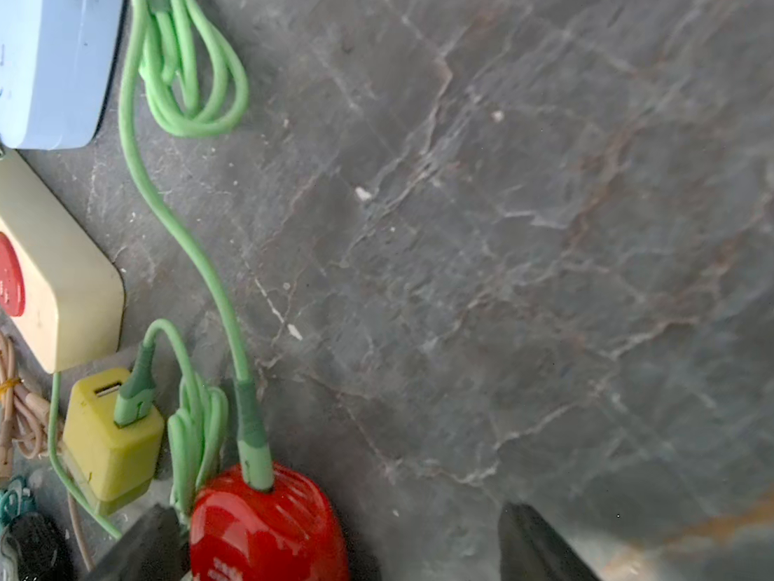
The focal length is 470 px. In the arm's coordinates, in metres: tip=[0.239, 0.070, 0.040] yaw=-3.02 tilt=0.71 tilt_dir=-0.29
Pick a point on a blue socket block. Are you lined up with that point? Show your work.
Blue socket block: at (29, 26)
Going straight down, the gripper lands at: (426, 448)
Offset right in the image ≈ -0.131 m
Offset up in the image ≈ 0.108 m
Image right, in the arm's axes = (cos(yaw), sin(yaw)) = (cos(-3.02), sin(-3.02)) = (-0.993, -0.121)
Image up, in the arm's axes = (-sin(yaw), cos(yaw)) = (0.121, -0.993)
Move = offset right × image right + offset up × image up = -0.131 × (-0.993, -0.121) + 0.108 × (0.121, -0.993) = (0.143, -0.091) m
Target = tip + move = (0.239, 0.070) + (0.143, -0.091) = (0.382, -0.021) m
Distance to move = √(0.143² + (-0.091)²) = 0.169 m
Lined up (within 0.02 m)? 0.169 ≥ 0.02, so no
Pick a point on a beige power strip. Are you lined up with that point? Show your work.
Beige power strip: at (47, 264)
Going straight down, the gripper lands at: (426, 448)
Offset right in the image ≈ -0.166 m
Offset up in the image ≈ 0.027 m
Image right, in the arm's axes = (cos(yaw), sin(yaw)) = (cos(-3.02), sin(-3.02)) = (-0.993, -0.121)
Image up, in the arm's axes = (-sin(yaw), cos(yaw)) = (0.121, -0.993)
Move = offset right × image right + offset up × image up = -0.166 × (-0.993, -0.121) + 0.027 × (0.121, -0.993) = (0.168, -0.007) m
Target = tip + move = (0.239, 0.070) + (0.168, -0.007) = (0.407, 0.063) m
Distance to move = √(0.168² + (-0.007)²) = 0.168 m
Lined up (within 0.02 m)? 0.168 ≥ 0.02, so no
